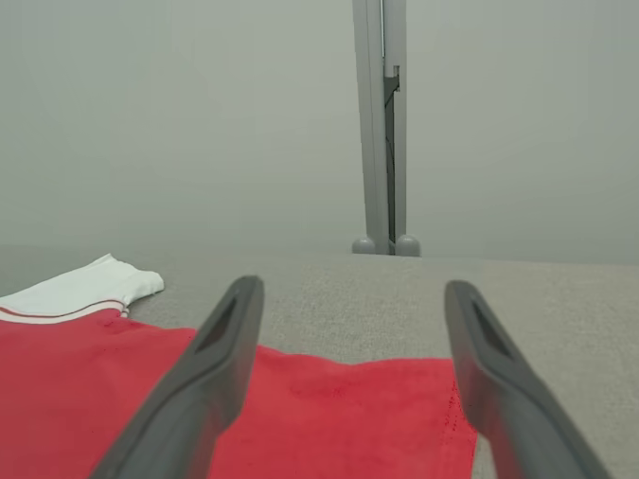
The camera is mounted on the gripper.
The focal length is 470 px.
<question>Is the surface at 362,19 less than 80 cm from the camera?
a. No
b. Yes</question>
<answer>b</answer>
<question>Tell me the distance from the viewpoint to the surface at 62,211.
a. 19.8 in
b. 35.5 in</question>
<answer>b</answer>
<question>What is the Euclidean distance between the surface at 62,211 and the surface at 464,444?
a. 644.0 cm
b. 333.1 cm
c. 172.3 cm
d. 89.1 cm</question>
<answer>d</answer>
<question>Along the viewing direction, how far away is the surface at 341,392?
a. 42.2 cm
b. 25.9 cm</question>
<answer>b</answer>
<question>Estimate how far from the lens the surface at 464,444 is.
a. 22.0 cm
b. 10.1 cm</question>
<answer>a</answer>
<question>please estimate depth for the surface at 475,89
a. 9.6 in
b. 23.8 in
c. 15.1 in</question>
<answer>b</answer>
